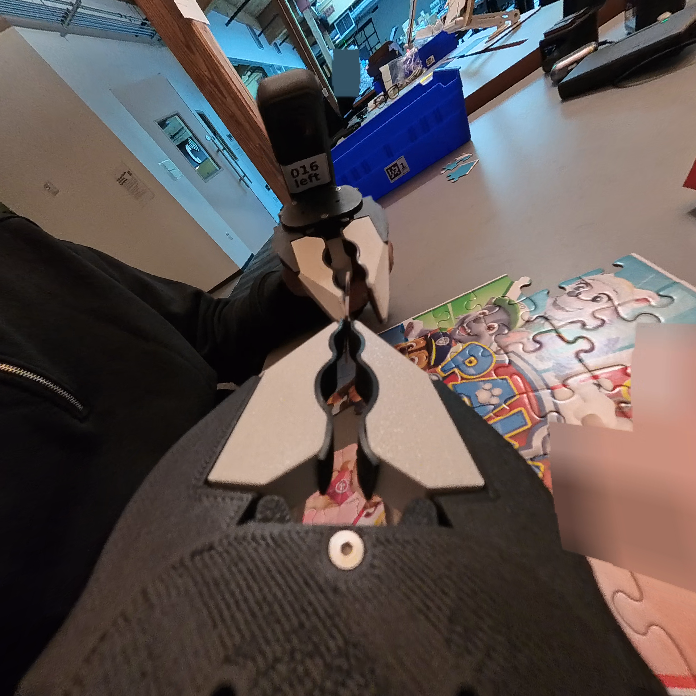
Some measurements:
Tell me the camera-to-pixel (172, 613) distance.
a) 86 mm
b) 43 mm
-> b
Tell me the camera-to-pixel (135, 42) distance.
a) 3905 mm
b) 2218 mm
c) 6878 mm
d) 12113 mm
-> a
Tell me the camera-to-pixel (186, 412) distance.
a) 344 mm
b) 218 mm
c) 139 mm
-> a
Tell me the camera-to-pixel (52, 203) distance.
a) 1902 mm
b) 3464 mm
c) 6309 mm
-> b
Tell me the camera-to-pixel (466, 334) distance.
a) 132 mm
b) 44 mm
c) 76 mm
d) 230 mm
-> d
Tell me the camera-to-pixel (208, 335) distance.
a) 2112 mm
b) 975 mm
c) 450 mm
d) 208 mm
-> c
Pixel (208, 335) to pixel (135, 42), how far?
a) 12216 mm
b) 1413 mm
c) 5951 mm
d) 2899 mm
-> c
